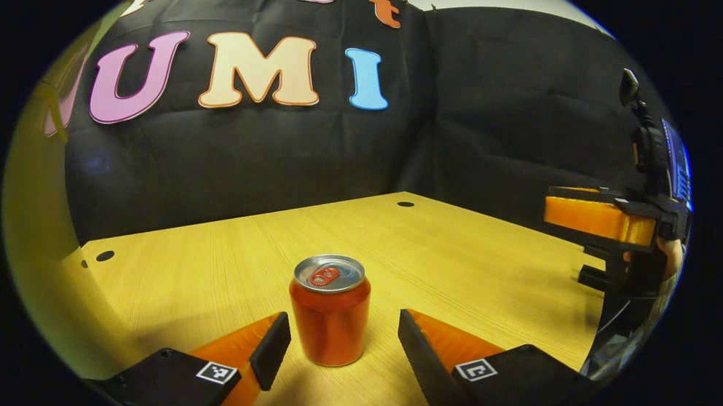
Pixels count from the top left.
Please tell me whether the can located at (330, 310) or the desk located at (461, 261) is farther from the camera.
desk
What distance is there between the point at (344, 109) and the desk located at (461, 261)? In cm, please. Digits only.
57.9
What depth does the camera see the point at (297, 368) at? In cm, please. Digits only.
14.5
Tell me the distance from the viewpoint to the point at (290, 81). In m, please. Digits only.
0.544
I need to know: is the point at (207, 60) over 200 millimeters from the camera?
yes
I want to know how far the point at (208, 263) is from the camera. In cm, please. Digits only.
31.6
